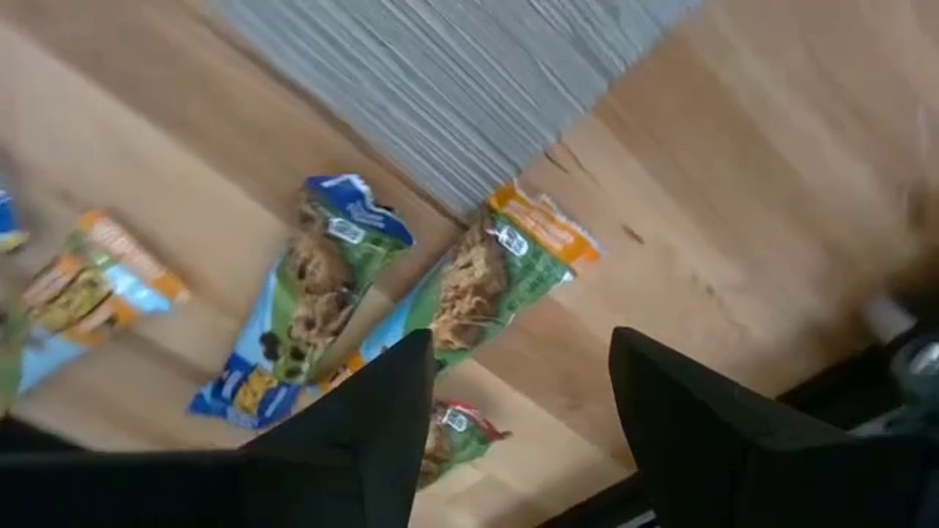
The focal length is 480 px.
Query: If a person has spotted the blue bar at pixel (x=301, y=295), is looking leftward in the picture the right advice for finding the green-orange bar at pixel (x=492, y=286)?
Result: No.
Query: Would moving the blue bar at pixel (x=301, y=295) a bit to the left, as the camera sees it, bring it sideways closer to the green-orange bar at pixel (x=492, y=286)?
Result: No.
